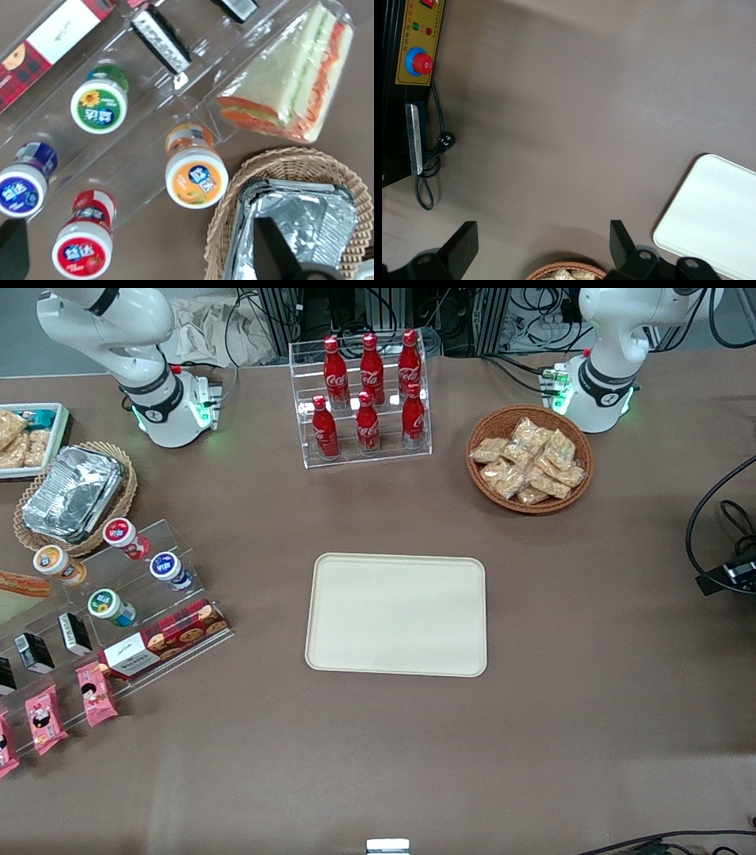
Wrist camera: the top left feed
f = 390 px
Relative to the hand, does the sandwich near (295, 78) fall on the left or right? Right.
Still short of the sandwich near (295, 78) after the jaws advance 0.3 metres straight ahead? No.
